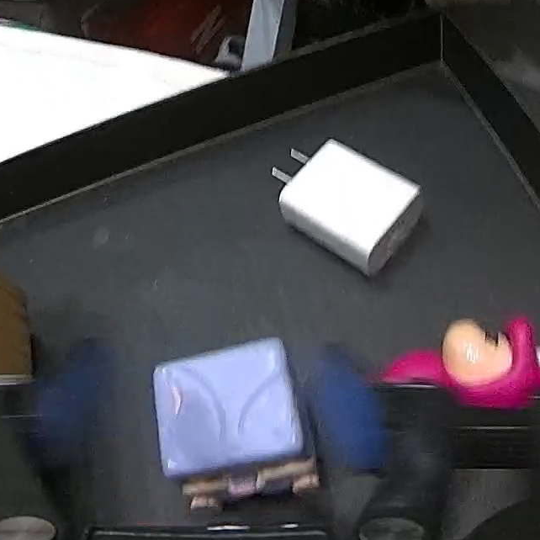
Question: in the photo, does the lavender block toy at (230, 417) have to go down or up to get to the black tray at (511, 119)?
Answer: up

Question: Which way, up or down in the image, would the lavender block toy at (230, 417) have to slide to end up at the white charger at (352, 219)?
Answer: up

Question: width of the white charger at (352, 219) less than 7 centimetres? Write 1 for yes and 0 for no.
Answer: 1

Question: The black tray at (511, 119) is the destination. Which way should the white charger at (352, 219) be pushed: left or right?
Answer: right

